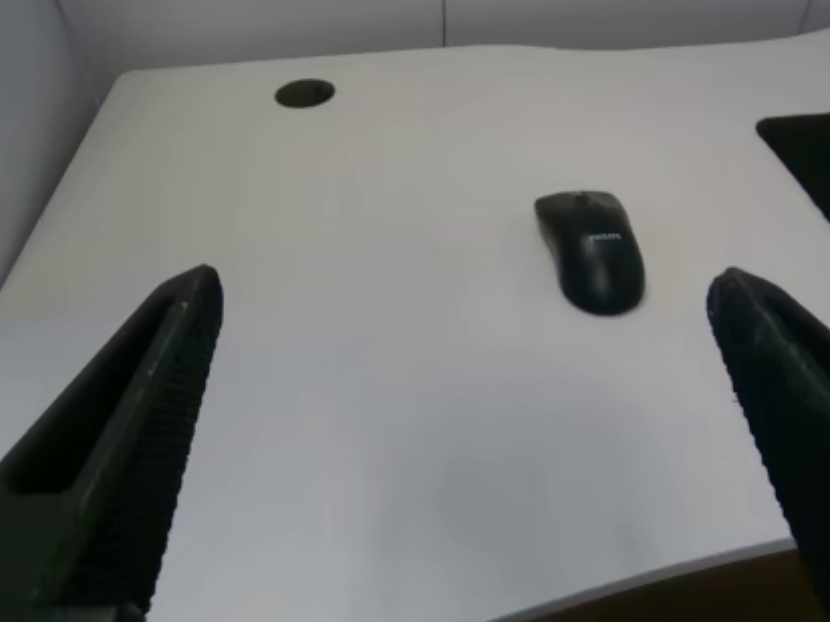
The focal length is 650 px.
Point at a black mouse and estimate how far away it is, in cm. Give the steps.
Location: (585, 230)
Endpoints: (556, 263), (632, 238)
Size in pixels = sqrt((632 - 556)^2 + (263 - 238)^2) = 80 px
Actual size: about 5.0 cm
Depth = focal length * actual size / size in pixels = 650 * 5.0 / 80 = 40.6 cm
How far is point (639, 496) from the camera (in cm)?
32.3
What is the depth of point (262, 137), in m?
0.585
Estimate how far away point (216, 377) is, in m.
0.390
